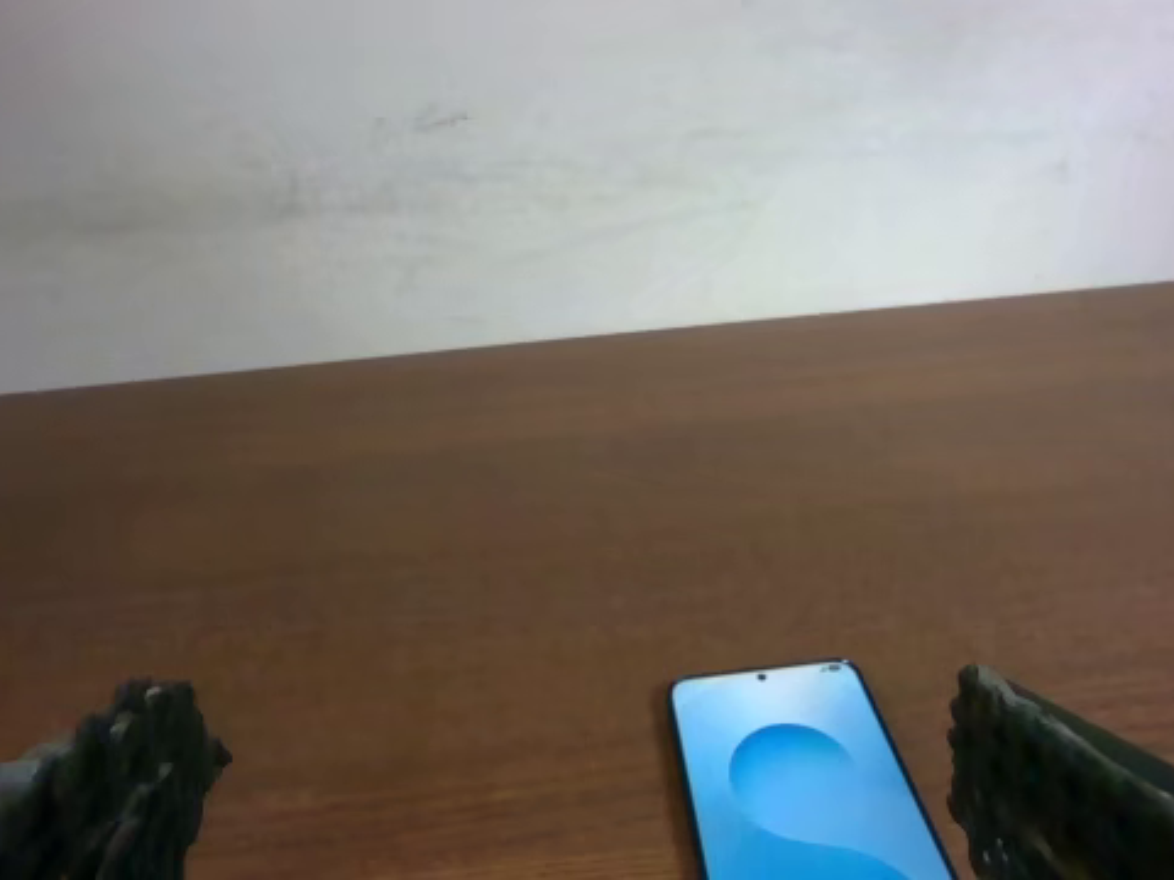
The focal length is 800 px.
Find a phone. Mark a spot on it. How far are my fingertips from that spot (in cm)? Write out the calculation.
Where the fingertips would meet: pixel (578, 722), depth ≈ 9.5 cm
Phone: pixel (805, 803), depth ≈ 26.2 cm
Forward = object depth - fingertip depth = 26.2 - 9.5 = 16.7 cm
Right of the fingertips ≈ 7.4 cm
Down from the fingertips ≈ 8.6 cm
Distance = √(forward² + right² + down²) = √(16.7² + 7.4² + 8.6²) = 20.2 cm
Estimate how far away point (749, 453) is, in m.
0.458
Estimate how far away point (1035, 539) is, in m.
0.376
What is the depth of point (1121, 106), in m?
0.558
